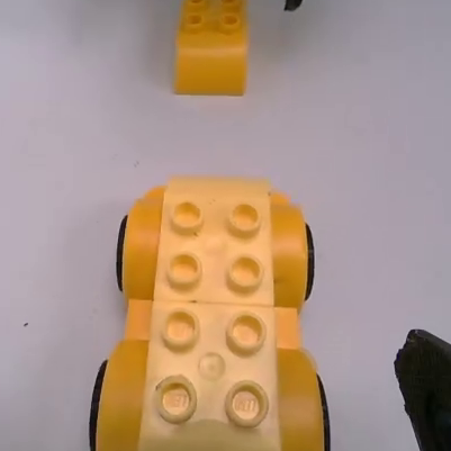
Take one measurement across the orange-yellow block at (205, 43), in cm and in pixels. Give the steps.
True size ~ 3.1 cm
Edges: (177, 42), (248, 45)
Size in pixels = sqrt((248 - 177)**2 + (45 - 42)**2) = 71 px
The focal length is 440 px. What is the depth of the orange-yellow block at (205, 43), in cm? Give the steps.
Depth = focal length * true size / size in pixels = 440 * 3.1 / 71 = 19.2 cm
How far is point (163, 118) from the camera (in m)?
0.200
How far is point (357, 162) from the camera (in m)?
0.184
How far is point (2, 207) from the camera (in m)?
0.177
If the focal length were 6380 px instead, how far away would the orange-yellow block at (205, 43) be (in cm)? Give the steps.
Depth = focal length * true size / size in pixels = 6380 * 3.1 / 71 = 278.6 cm
